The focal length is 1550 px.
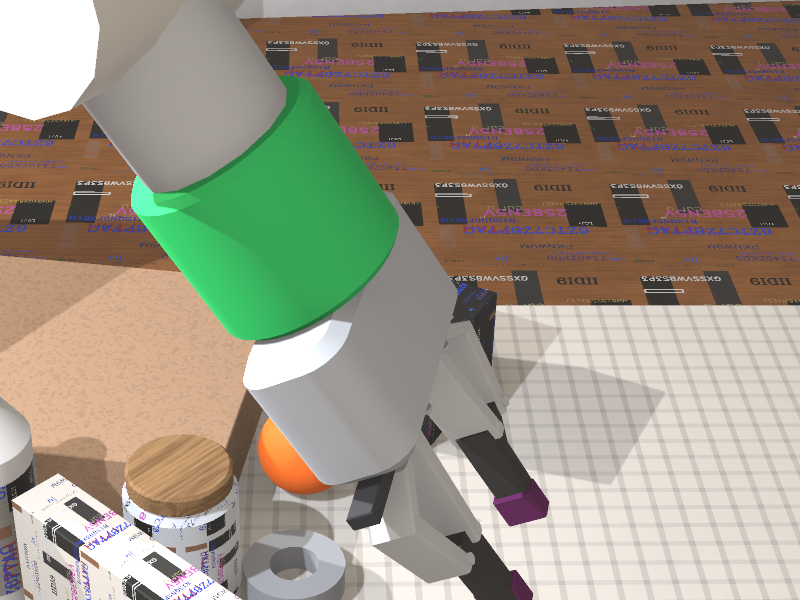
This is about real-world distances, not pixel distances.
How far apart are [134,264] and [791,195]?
1.197 meters

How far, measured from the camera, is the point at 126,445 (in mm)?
1036

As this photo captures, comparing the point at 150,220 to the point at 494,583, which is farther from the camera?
the point at 494,583

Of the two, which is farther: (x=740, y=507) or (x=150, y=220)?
(x=740, y=507)

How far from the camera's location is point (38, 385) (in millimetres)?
1091

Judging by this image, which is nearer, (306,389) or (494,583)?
(306,389)

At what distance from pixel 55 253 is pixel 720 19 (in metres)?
1.720

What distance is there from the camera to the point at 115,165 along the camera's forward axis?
2.854 meters

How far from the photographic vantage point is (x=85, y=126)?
298.6 cm

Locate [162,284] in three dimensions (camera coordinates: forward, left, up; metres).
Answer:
(1.208, 0.186, 0.012)

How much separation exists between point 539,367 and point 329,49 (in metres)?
2.205

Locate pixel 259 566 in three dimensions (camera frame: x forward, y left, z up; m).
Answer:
(0.994, 0.090, -0.171)

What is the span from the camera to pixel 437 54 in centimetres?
332.8

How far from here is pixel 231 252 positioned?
1.609 feet

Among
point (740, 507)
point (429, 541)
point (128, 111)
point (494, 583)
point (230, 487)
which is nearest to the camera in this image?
point (128, 111)

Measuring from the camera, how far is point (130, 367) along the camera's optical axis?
1.113m

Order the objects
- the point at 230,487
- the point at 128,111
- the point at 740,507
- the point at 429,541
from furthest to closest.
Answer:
the point at 740,507 > the point at 230,487 > the point at 429,541 > the point at 128,111

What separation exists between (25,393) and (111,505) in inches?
4.20

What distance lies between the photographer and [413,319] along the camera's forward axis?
543mm

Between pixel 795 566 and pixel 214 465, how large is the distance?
397mm

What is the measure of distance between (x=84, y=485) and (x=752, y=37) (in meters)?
2.716

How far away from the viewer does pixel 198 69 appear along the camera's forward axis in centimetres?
47.1

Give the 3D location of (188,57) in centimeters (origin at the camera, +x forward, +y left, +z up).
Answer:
(46.9, 6.4, 7.4)
